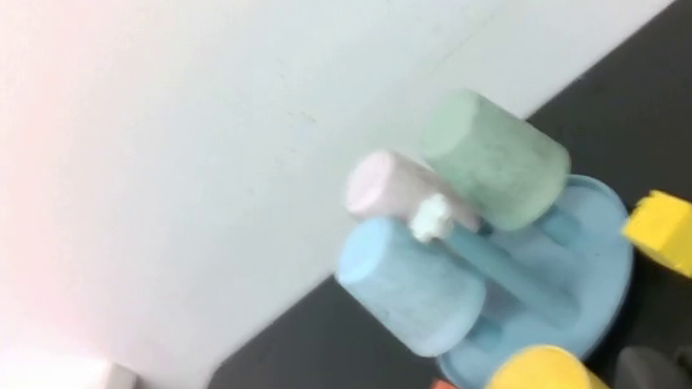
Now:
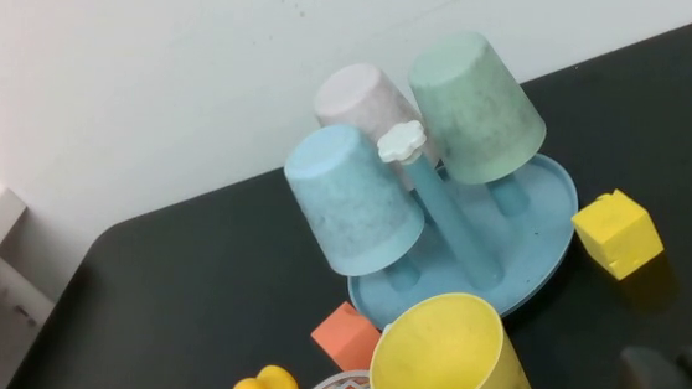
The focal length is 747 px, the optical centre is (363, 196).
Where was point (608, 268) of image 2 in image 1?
[676, 269]
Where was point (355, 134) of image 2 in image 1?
[388, 223]
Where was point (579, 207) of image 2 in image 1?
[628, 216]
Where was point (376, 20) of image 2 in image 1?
[381, 102]
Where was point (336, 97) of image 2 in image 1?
[361, 194]
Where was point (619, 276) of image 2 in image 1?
[690, 274]
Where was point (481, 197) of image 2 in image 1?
[534, 235]
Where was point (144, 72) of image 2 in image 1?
[195, 221]
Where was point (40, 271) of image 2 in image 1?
out of view
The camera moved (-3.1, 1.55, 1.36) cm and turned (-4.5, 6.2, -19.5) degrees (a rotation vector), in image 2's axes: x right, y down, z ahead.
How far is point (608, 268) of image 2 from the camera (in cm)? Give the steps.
Same point in image 1: (676, 269)
Lens distortion: small
With the camera's turn undone = (676, 269) rotated by (4.5, -6.2, 19.5) degrees = (554, 292)
Parallax in x = 554 - 608 = -54 px
Pixels from centre = 554 - 363 = 191 px
Depth = (focal length * move right - pixels from centre * move ahead) / parallax = (747 * (-3.1) - 191 * 1.36) / (-54) = (-2315.7 - 259.76) / (-54) = -2575.46 / (-54) = 47.7 cm
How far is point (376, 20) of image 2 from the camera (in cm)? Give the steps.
Same point in image 1: (381, 102)
Lens distortion: small
With the camera's turn undone = (381, 102) rotated by (4.5, -6.2, 19.5) degrees = (342, 41)
Parallax in x = 342 - 376 = -34 px
Pixels from centre = 342 - 363 = -21 px
Depth = (focal length * move right - pixels from centre * move ahead) / parallax = (747 * (-3.1) - (-21) * 1.36) / (-34) = (-2315.7 - (-28.56)) / (-34) = -2287.14 / (-34) = 67.3 cm
